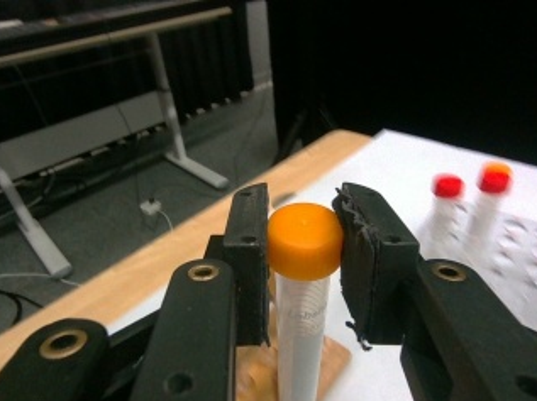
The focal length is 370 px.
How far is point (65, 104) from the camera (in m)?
1.767
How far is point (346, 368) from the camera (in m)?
0.296
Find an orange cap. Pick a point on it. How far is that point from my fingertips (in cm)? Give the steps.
Where the fingertips would meet: pixel (300, 227), depth ≈ 11.4 cm
Orange cap: pixel (305, 236), depth ≈ 8.6 cm
Forward = object depth - fingertip depth = 8.6 - 11.4 = -2.8 cm
Right of the fingertips ≈ -0.1 cm
Down from the fingertips ≈ 0.0 cm
Straight-line distance = √(forward² + right² + down²) = √((-2.8)² + (-0.1)² + 0.0²) = 2.8 cm
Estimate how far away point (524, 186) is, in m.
0.479
